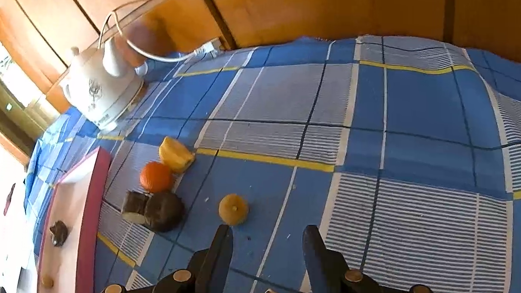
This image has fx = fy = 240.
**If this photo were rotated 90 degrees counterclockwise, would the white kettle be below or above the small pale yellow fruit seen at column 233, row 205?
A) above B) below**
B

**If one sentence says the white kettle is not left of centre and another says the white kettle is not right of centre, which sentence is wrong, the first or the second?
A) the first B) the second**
A

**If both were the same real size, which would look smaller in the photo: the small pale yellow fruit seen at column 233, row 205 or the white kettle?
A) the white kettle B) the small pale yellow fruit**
A

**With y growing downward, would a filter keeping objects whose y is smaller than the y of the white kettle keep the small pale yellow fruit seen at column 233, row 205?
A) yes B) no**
B

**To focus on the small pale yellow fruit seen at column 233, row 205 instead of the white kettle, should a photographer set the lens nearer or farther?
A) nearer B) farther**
A

